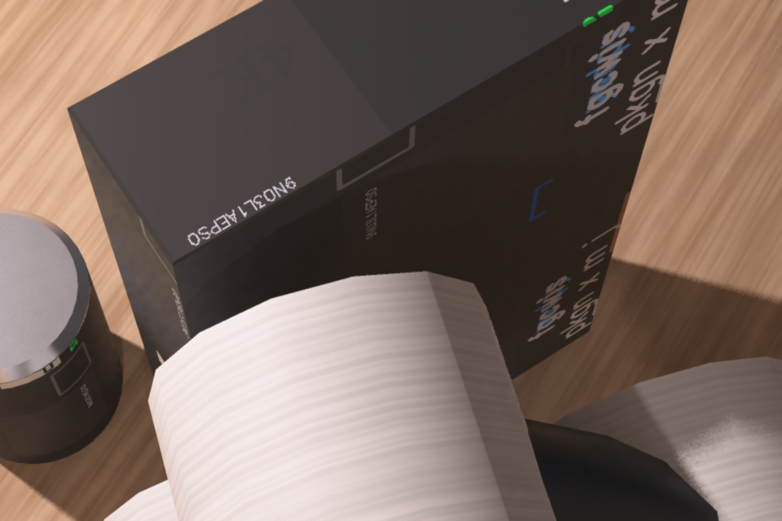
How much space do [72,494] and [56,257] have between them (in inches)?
5.00

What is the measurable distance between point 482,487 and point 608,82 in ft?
0.511

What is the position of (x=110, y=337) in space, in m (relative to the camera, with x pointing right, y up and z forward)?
(-0.118, -0.032, 0.758)

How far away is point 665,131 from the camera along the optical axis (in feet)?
2.789

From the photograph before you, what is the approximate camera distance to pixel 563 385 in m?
0.798

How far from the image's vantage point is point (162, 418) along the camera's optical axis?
20.37 inches

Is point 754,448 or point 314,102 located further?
point 754,448

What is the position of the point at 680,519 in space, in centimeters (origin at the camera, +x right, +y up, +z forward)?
(8.6, -7.7, 53.5)

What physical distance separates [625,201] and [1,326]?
24.3 centimetres

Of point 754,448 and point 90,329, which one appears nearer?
point 754,448

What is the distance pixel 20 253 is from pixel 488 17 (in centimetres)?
25.7

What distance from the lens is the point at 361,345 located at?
1.597 feet

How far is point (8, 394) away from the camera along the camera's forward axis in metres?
0.696

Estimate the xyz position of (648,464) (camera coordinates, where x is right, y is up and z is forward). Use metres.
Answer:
(0.078, -0.062, 0.546)

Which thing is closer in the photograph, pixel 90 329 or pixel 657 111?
pixel 90 329

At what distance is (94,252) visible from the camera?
82.2cm

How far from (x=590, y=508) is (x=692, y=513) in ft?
0.132

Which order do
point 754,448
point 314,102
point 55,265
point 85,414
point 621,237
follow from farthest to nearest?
point 621,237 > point 85,414 > point 55,265 > point 754,448 > point 314,102

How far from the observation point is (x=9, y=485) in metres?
0.777

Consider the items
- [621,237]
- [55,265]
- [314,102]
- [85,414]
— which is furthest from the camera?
[621,237]

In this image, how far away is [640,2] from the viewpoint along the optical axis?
1.751ft

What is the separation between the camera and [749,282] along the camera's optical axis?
32.24 inches

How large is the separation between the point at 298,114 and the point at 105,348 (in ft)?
0.853
